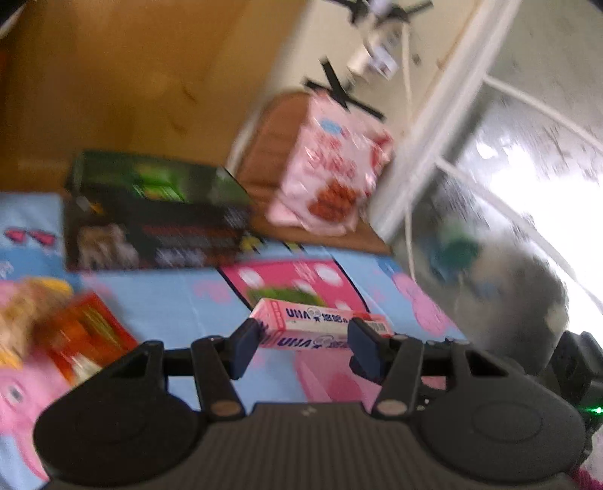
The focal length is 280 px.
Question: Measured from the camera, is pixel <404, 288> farther than pixel <169, 476>? (yes/no)
Answer: Yes.

Question: Locate any box and estimate the distance from the camera (centimetres).
Answer: <319, 325>, 15 centimetres

Question: How much more depth does pixel <439, 305> have than pixel <87, 125>? A rough figure will do.
Answer: 36 centimetres.

